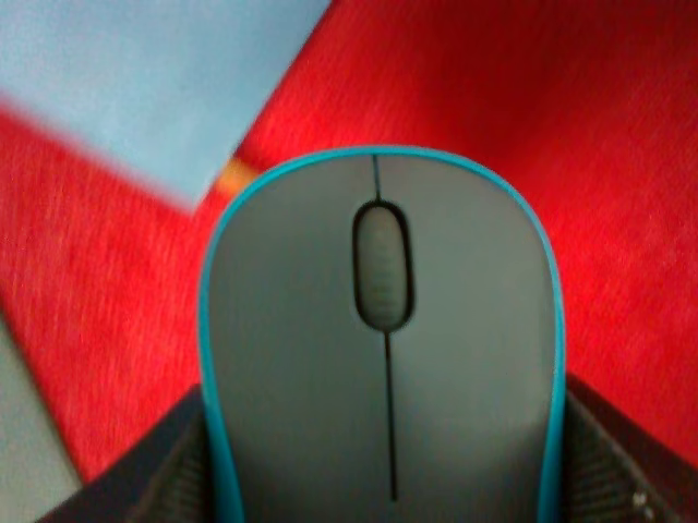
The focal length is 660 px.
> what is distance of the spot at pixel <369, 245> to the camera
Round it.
4in
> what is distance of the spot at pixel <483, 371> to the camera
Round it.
4in
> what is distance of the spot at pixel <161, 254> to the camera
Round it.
10in
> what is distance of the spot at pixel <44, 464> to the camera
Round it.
10in
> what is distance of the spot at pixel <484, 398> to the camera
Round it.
4in
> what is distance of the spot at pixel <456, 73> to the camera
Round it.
9in
